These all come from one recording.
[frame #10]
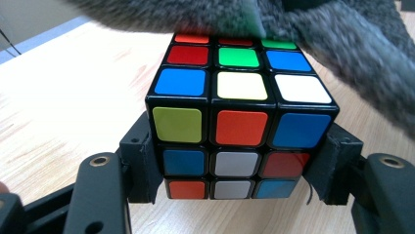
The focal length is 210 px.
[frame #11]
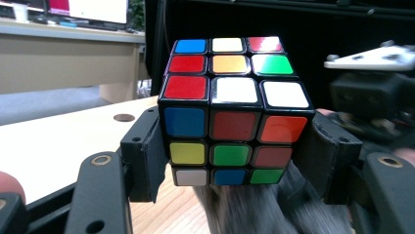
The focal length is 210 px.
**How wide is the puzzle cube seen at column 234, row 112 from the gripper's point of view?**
~5.8 cm.

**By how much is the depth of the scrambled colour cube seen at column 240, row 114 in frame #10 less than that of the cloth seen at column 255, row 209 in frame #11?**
6.2 cm.

